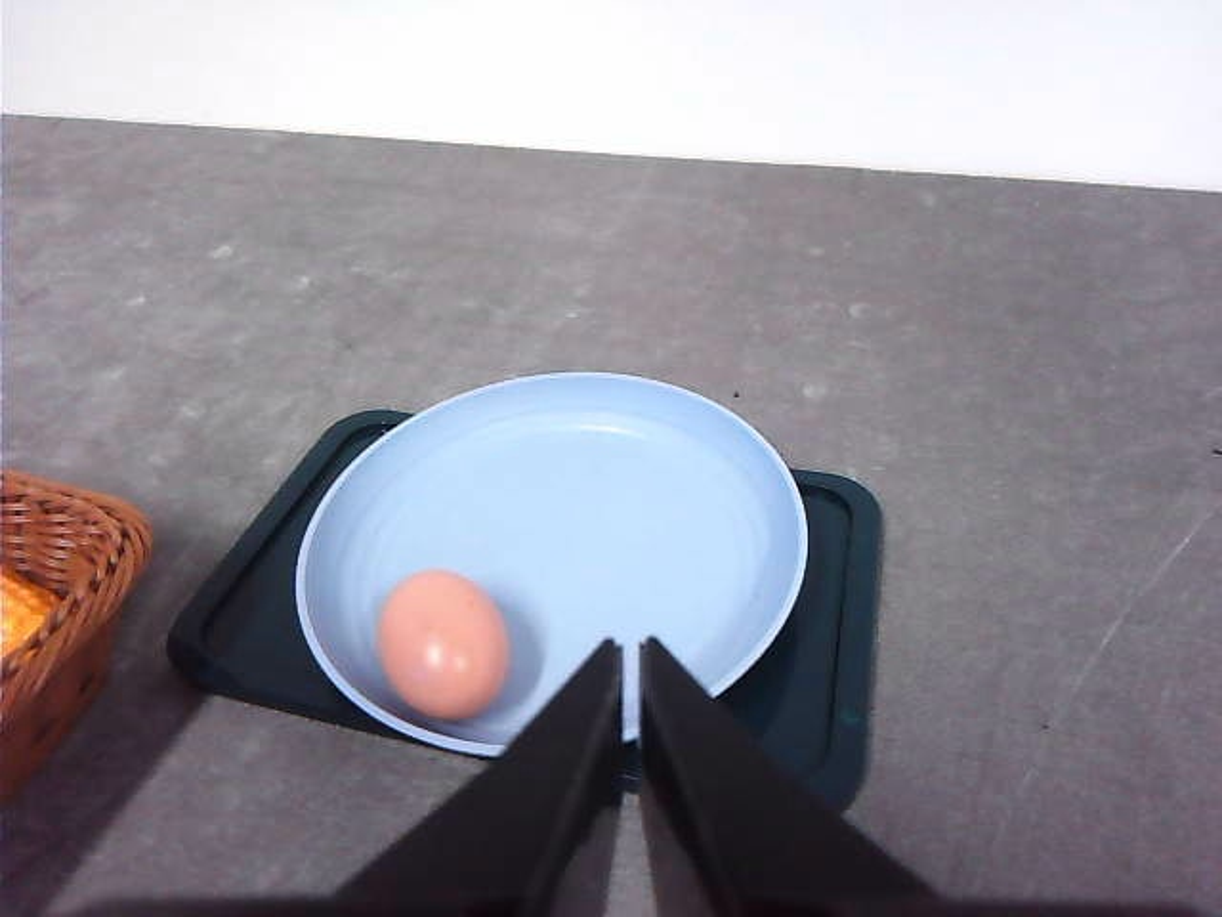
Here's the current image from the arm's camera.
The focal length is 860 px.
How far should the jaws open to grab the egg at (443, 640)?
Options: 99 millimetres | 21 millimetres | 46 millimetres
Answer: 46 millimetres
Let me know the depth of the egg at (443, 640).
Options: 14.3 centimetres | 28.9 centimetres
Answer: 28.9 centimetres
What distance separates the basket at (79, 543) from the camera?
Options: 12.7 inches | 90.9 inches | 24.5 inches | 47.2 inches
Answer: 12.7 inches
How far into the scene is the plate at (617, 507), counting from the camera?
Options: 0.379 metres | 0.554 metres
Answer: 0.379 metres
